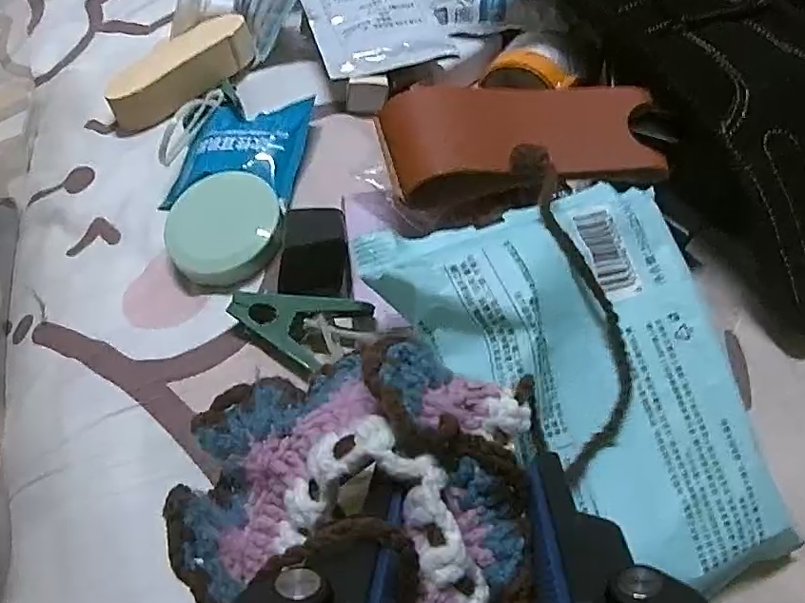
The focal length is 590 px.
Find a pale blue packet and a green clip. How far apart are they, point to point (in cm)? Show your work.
Pale blue packet: at (497, 301), depth ≈ 15.3 cm
Green clip: at (275, 319), depth ≈ 20.1 cm
Gap across the image ≈ 7.5 cm
Depth gap = 20.1 - 15.3 = 4.8 cm
Total distance = √(gap across the image² + depth gap²) = √(7.5² + 4.8²) = 8.9 cm
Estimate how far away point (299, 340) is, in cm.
19.4
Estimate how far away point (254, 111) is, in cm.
27.4
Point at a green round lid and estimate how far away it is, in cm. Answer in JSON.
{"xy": [222, 224], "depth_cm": 21.2}
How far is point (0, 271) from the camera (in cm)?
19.9
